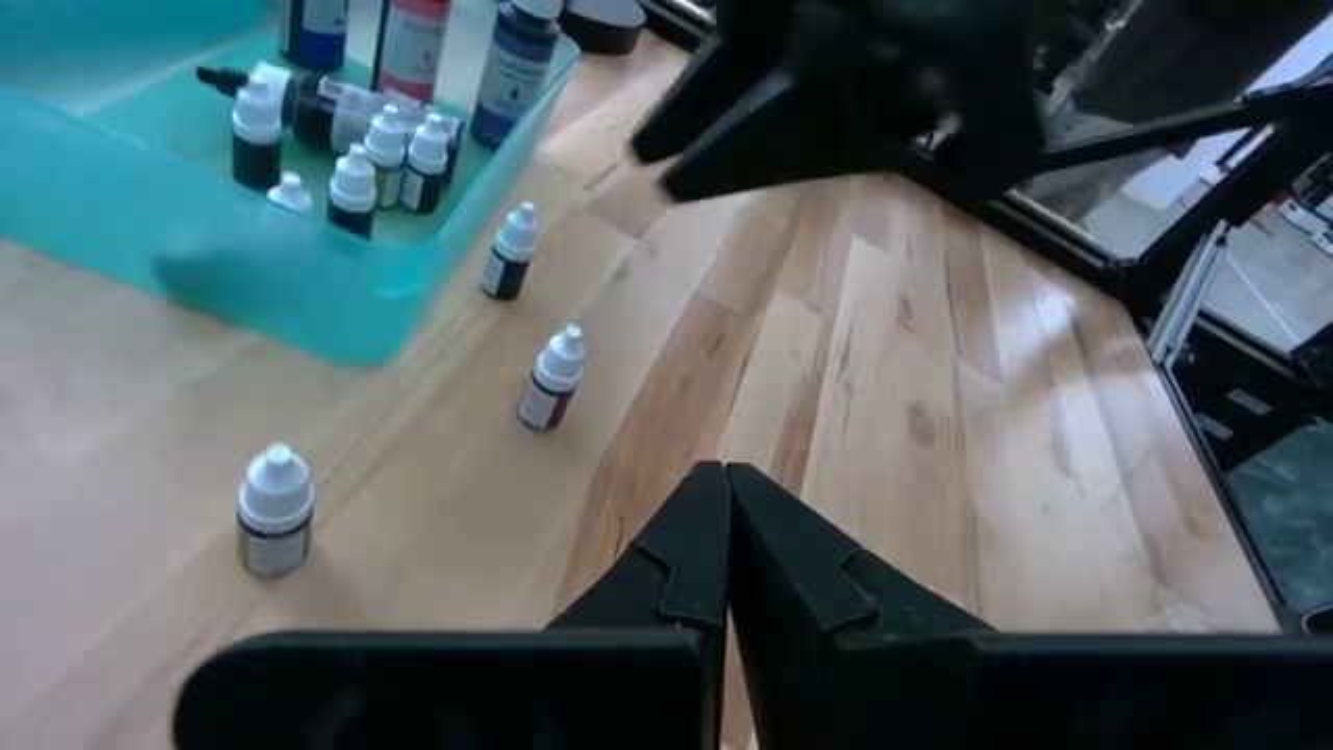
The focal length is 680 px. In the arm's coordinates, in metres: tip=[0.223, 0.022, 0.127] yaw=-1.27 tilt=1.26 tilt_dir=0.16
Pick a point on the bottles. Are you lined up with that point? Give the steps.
Bottles: pixel (555, 376)
Going straight down, the gripper lands: below the picture
Offset right in the picture ≈ -0.021 m
Offset up in the picture ≈ 0.132 m
Picture right, in the arm's axes = (cos(yaw), sin(yaw)) = (cos(-1.27), sin(-1.27)) = (0.296, -0.955)
Picture up, in the arm's axes = (-sin(yaw), cos(yaw)) = (0.955, 0.296)
Move = offset right × picture right + offset up × picture up = -0.021 × (0.296, -0.955) + 0.132 × (0.955, 0.296) = (0.120, 0.059) m
New position = tip + move = (0.223, 0.022) + (0.120, 0.059) = (0.343, 0.081) m
Length of the move = √(0.120² + 0.059²) = 0.134 m
Lined up (within 0.02 m)? 0.134 ≥ 0.02, so no
